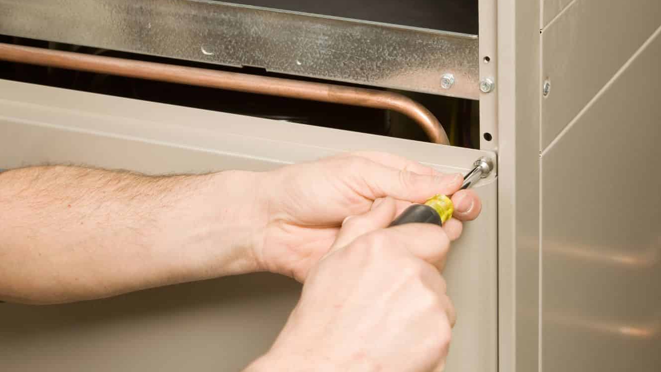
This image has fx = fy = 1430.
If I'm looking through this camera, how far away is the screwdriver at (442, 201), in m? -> 1.123 m
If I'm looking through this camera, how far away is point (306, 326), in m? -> 1.105 m
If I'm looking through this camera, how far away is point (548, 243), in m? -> 1.221 m
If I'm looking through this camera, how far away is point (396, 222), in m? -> 1.134 m
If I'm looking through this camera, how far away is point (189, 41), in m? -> 1.323 m
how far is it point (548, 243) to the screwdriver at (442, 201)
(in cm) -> 13.8 cm
